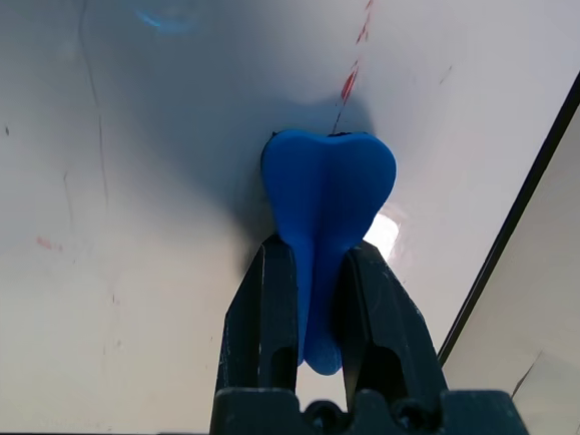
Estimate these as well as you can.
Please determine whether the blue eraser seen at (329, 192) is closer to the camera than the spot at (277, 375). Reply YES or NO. NO.
